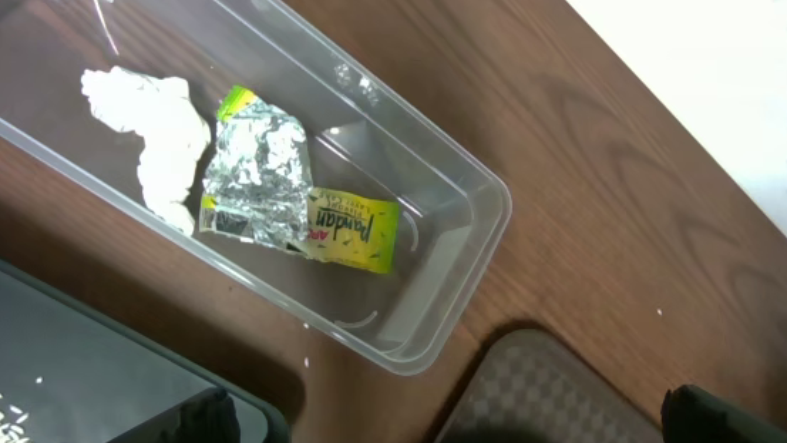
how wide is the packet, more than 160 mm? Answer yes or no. No
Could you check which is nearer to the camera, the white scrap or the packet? The white scrap
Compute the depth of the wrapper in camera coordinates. 298 mm
